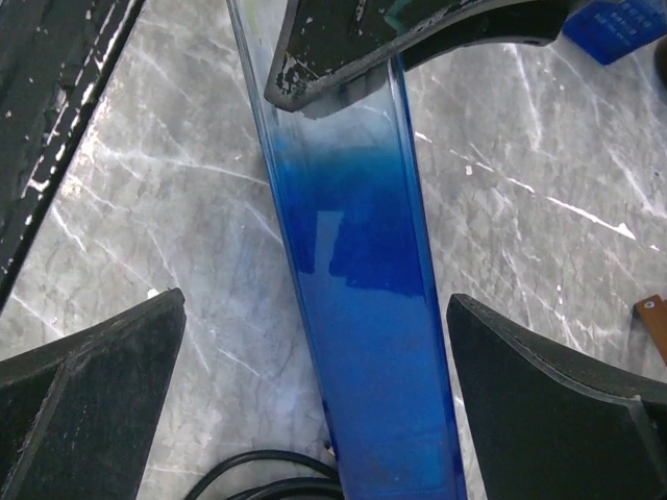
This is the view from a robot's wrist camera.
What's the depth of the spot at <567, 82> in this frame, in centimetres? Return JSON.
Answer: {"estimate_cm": 39.2}
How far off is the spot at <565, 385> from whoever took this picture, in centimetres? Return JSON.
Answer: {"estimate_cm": 7.5}
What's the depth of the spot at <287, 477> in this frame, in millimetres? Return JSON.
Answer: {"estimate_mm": 282}
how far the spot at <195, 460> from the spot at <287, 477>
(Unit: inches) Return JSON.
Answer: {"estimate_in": 2.3}
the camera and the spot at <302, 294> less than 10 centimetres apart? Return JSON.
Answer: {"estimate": false}
